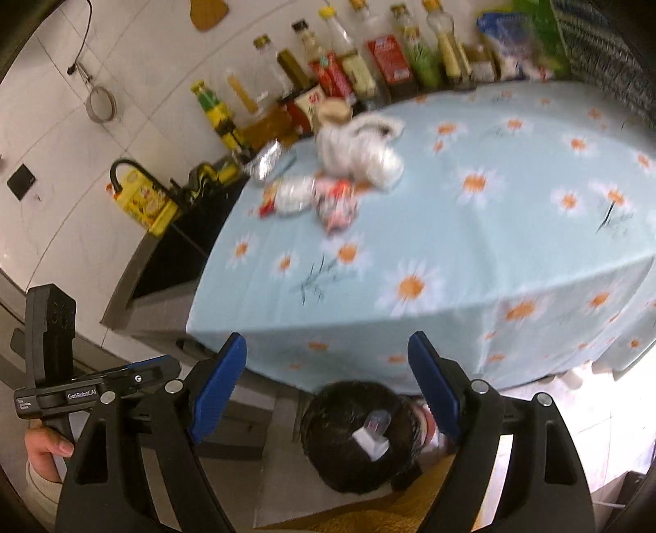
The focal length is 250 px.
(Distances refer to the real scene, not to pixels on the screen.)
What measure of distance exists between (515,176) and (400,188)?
0.131m

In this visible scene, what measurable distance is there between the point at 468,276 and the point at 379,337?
96 mm

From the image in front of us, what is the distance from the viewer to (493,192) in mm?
193

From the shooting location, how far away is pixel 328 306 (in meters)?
0.217

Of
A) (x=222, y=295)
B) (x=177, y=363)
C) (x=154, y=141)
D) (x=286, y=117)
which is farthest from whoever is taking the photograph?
(x=154, y=141)

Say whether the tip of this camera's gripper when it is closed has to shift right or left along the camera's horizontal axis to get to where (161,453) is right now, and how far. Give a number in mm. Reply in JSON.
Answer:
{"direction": "left", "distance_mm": 44}

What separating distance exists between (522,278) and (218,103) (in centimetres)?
66.0

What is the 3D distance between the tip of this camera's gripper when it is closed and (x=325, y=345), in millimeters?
135

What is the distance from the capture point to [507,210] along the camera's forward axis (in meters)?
0.176

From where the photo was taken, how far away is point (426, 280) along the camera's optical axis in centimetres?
18.5

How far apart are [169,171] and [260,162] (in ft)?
1.778

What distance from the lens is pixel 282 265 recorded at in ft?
0.917

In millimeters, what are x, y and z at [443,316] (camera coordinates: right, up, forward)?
(89, -34, 173)

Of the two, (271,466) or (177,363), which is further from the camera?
(271,466)

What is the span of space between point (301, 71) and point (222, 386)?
0.519m

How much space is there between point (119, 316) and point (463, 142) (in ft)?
2.812

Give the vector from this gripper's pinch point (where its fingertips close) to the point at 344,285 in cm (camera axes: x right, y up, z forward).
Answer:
(1.6, 2.5, 9.3)

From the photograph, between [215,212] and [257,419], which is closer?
[215,212]

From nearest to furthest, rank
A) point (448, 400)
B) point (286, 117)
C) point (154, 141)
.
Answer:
point (448, 400)
point (286, 117)
point (154, 141)

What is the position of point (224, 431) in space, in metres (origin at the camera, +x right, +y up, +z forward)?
(-0.412, -0.649, 0.820)

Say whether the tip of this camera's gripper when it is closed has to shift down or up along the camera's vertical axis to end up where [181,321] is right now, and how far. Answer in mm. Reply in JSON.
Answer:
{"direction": "down", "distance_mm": 37}

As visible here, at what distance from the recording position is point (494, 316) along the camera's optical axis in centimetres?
16.5

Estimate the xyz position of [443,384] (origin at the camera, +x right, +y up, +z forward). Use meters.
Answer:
(0.042, -0.040, 0.075)

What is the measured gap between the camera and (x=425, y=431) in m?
0.394

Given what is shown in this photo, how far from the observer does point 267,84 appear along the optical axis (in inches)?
16.56

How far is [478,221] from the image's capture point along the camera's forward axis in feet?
0.614

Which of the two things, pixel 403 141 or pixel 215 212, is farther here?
pixel 215 212
